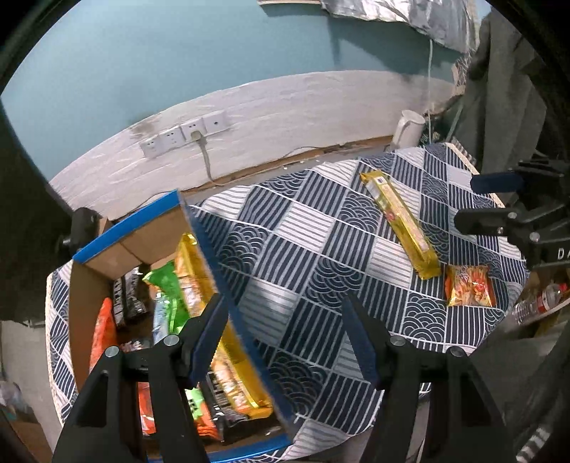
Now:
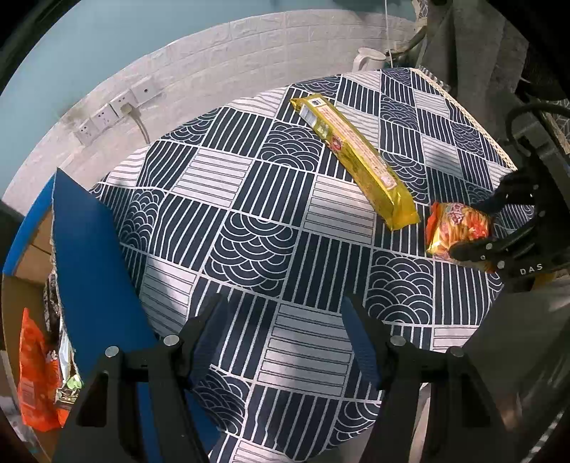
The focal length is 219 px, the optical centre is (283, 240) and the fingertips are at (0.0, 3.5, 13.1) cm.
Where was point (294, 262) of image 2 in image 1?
[361, 295]
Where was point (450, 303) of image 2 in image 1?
[456, 330]
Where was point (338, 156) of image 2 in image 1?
[391, 224]
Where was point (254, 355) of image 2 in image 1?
[333, 352]
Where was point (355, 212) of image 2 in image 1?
[400, 265]
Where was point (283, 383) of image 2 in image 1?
[349, 373]
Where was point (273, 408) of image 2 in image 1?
[341, 391]
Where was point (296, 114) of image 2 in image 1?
[363, 185]
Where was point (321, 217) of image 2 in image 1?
[378, 267]
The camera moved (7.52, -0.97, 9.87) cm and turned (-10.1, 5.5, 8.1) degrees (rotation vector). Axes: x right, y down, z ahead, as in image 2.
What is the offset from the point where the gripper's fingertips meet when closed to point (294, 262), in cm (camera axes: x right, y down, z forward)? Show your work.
In image 1: (361, 295)
Lens distortion: too large to triangulate
Depth by eye ≈ 20.0 cm
Right of the camera = (x − centre x) × depth / focal length = (294 − 283) × 20.0 / 219 = 1.0 cm
Down from the camera = (y − centre y) × depth / focal length = (262 − 240) × 20.0 / 219 = 2.0 cm
From the fingertips = (right, down, depth) − fingertips = (1.0, 2.0, 20.0) − (0.0, 3.5, 13.1) = (1.0, -1.5, 6.9) cm
Between the fingers? no
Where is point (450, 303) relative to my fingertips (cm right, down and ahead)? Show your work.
In image 1: (456, 330)
Lens distortion: too large to triangulate
Depth by eye ≈ 16.4 cm
Right of the camera ≈ 16.6 cm
Down from the camera ≈ 6.3 cm
From the fingertips = (right, down, depth) − fingertips = (16.6, 6.3, 16.4) − (0.0, 3.5, 13.1) = (16.6, 2.8, 3.3) cm
Between the fingers? no
